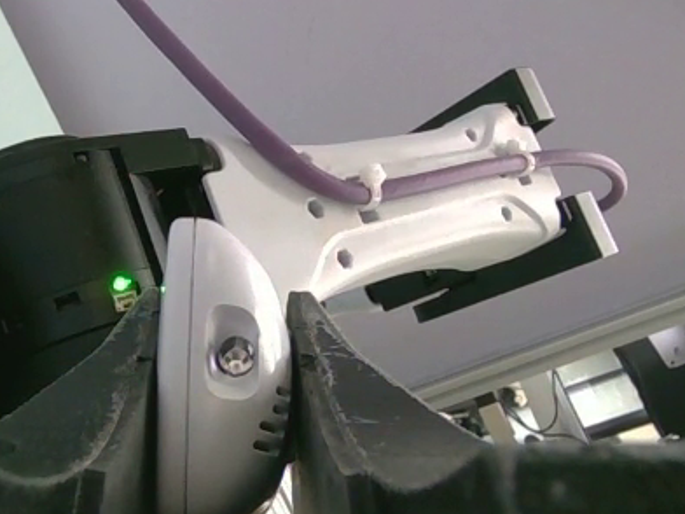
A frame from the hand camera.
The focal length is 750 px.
Is the surface at (395,23) farther from the camera than the surface at (62,343), or is it the other way around? Answer in JSON.
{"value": "surface at (395,23)"}
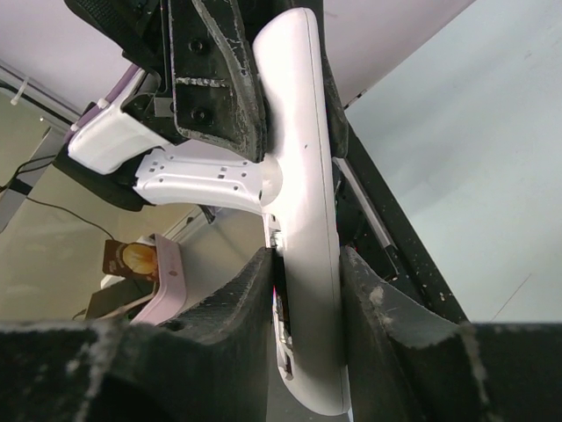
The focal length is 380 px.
Is the surface at (383,240) farther from the camera than the surface at (274,109), or is it the other way around? Answer in JSON.
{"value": "surface at (383,240)"}
